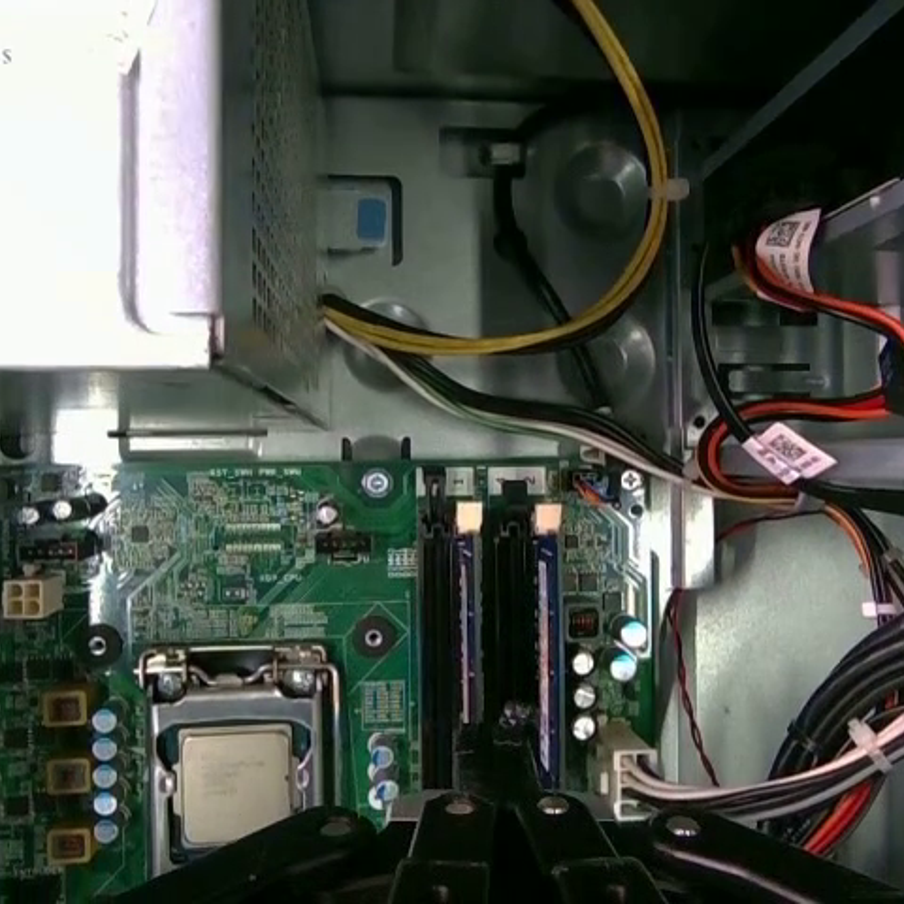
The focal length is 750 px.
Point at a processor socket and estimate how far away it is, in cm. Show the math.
Pixel: (236, 773)
Edge pixels: (175, 789), (292, 784)
Span in the image = √((292 − 175)² + (789 − 784)²) = 117 px
True span ≈ 3.1 cm
Depth = focal length × true span / span in the image = 750 × 3.1 / 117 = 19.9 cm
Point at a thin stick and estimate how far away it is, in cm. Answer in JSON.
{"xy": [543, 631], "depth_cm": 19.8}
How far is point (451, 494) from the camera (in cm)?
21.0
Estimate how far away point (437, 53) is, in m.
0.195
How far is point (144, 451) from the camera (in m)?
0.207
